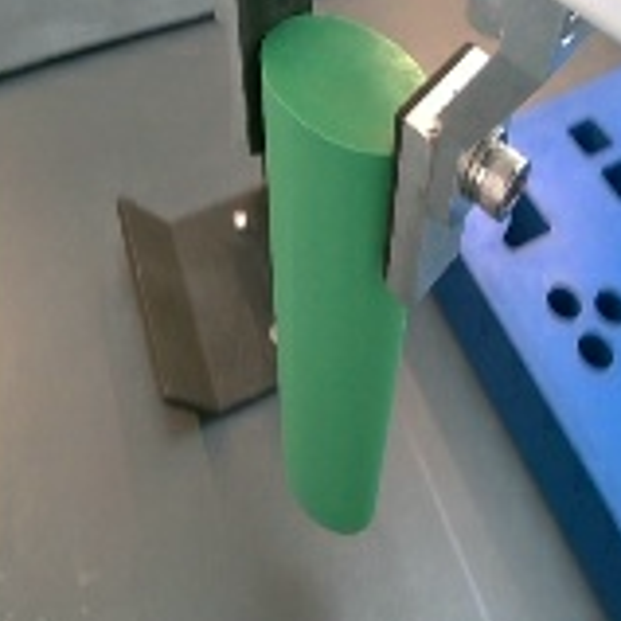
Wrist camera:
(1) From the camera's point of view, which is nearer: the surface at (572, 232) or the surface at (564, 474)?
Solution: the surface at (564, 474)
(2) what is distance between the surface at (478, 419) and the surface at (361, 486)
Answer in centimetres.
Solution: 16.9 centimeters
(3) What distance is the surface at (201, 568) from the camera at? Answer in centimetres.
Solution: 32.3 centimeters
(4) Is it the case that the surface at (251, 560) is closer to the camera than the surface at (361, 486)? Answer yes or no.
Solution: no
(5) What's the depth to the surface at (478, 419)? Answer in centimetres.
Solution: 36.0 centimeters
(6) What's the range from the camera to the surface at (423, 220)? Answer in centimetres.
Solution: 12.0 centimeters
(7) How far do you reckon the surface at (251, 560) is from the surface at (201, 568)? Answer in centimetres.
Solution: 2.7 centimeters
